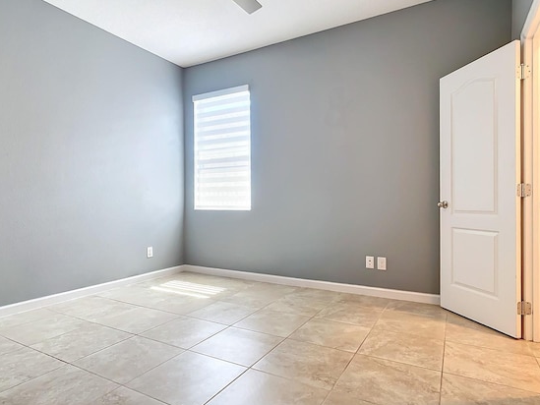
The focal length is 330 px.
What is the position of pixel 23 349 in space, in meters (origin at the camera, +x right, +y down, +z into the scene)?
(-1.56, 0.93, 2.07)

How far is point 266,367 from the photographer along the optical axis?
6.09 feet

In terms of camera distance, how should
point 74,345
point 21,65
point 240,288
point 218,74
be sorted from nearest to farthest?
point 74,345
point 21,65
point 240,288
point 218,74

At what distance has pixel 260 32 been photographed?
3.59 meters

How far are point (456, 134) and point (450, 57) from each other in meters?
0.79

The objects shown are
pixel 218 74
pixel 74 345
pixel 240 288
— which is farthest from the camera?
pixel 218 74

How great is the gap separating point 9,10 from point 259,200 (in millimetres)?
2858

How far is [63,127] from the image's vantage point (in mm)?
3131

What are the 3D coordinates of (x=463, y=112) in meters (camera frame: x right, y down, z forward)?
(1.53, -0.71, 2.68)

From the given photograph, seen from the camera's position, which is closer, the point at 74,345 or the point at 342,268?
the point at 74,345

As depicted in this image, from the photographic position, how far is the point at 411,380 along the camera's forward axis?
1.72 m

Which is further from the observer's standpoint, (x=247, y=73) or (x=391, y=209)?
(x=247, y=73)

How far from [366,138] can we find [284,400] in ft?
8.38

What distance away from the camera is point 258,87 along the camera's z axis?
156 inches

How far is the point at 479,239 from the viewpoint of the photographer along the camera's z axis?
2565 millimetres

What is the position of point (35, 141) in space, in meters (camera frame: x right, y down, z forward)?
(-2.08, -0.55, 2.92)

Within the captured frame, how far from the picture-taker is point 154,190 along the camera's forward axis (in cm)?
412

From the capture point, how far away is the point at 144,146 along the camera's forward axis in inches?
156

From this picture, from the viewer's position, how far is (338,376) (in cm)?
176

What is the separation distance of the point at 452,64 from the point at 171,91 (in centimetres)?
321

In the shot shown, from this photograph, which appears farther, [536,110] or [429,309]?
[429,309]

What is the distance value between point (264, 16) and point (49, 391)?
11.0ft

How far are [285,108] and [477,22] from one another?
1882mm
